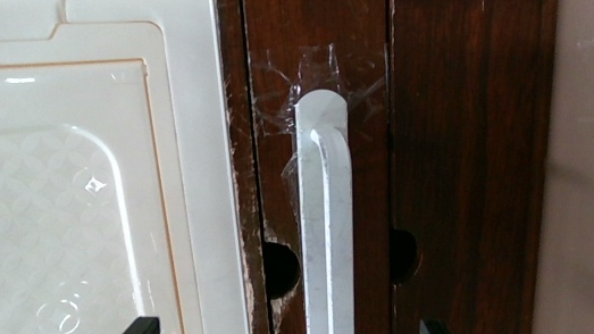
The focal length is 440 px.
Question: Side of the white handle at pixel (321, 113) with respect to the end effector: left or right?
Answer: Right

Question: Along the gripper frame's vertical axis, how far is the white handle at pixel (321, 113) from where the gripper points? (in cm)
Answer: Up: 6.5 cm

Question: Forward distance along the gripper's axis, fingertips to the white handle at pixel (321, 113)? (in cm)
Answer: Approx. 9.8 cm

